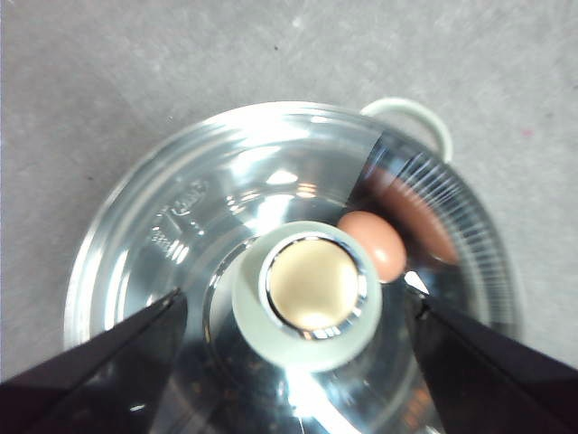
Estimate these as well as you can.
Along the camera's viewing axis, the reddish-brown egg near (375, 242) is 290 mm out.
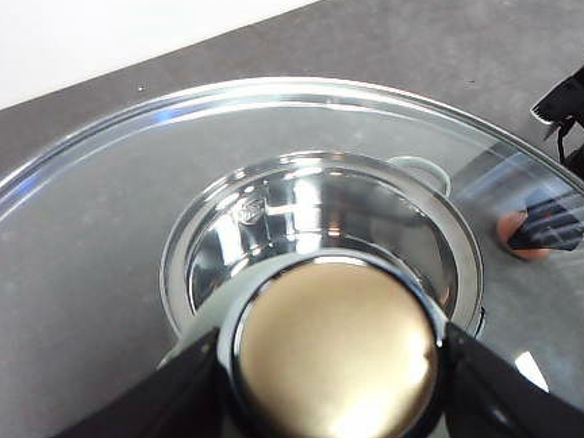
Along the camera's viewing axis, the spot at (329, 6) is 949 mm out.
